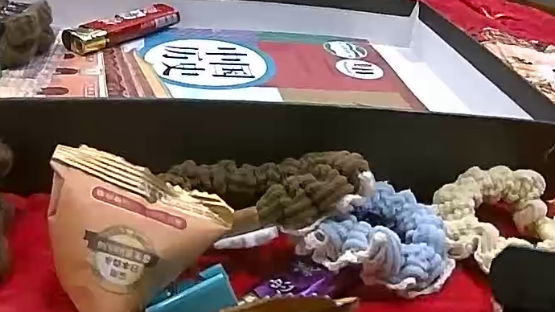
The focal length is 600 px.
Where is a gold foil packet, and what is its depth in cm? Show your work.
Position in the image: (127, 232)
Opposite edges: (51, 160), (172, 280)
Span in pixels = sqrt((172 - 51)^2 + (280 - 160)^2) = 170 px
Real span: about 5.2 cm
Distance from the camera = focal length * real span / span in pixels = 600 * 5.2 / 170 = 18.4 cm
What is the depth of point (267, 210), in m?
0.200
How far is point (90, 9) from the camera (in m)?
0.391
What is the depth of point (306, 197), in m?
0.197
